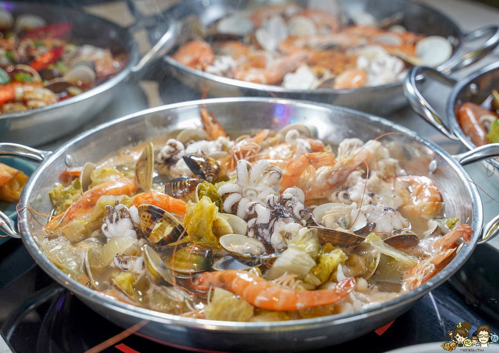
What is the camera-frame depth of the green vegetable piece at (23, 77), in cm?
76.8
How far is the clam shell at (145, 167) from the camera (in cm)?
56.7
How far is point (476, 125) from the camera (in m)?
0.708
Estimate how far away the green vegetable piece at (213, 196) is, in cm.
53.1
